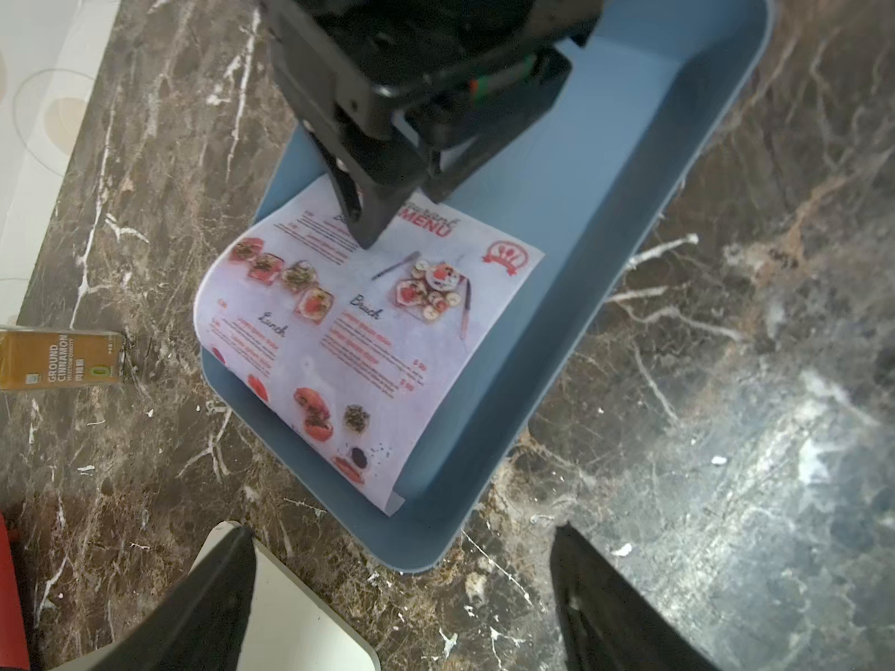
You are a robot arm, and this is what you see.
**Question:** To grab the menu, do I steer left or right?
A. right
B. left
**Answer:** B

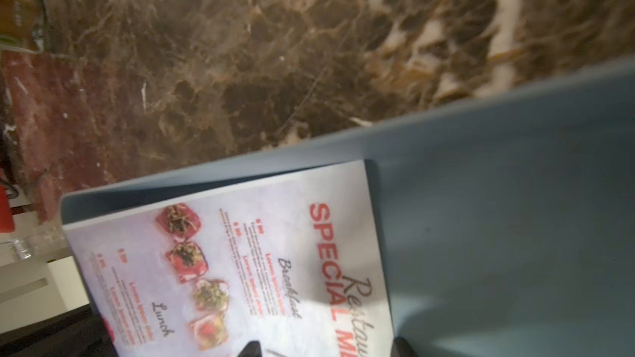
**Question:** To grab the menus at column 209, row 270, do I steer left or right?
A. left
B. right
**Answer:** A

